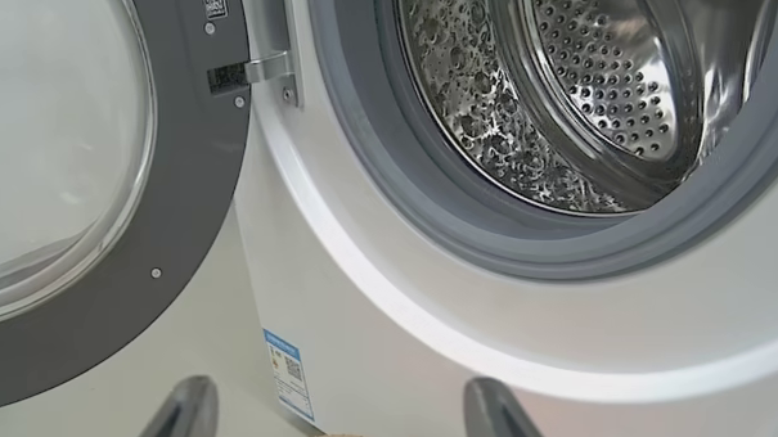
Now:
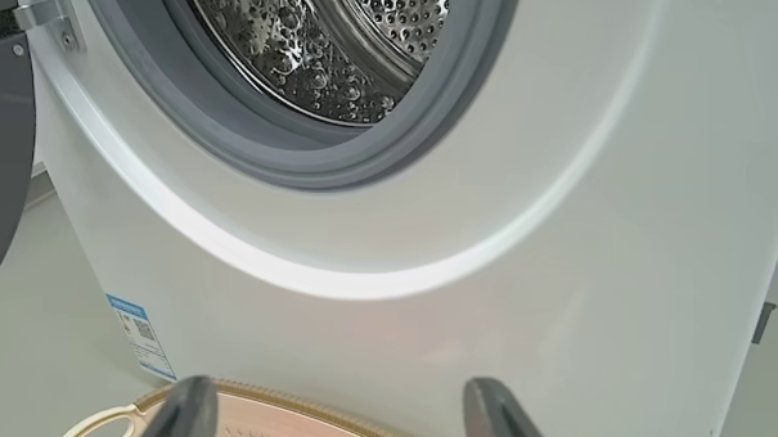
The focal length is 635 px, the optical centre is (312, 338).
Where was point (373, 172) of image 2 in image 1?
[592, 273]
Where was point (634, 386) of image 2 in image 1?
out of view
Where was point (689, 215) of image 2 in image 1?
out of view
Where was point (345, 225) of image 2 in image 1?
[541, 316]
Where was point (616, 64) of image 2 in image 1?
out of view
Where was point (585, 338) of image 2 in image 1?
out of view
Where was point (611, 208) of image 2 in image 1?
out of view
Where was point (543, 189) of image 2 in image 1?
out of view
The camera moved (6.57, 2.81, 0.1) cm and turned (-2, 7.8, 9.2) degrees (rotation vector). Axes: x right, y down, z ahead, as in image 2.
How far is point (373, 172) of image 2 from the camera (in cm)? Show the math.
In image 1: (592, 273)
Lens distortion: small
Corrected for the turn = (592, 273) rotated by (2, -7.8, -9.2) degrees = (481, 219)
Parallax in x = 481 - 373 = 108 px
Pixels from centre = 481 - 312 = 169 px
Depth = (focal length * move right - pixels from centre * move ahead) / parallax = (635 * 6.57 - 169 * 0.1) / 108 = (4171.95 - 16.9) / 108 = 4155.05 / 108 = 38.5 cm
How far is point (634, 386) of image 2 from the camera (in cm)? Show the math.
In image 1: out of view, so can't triangulate
Depth by eye: about 35.1 cm
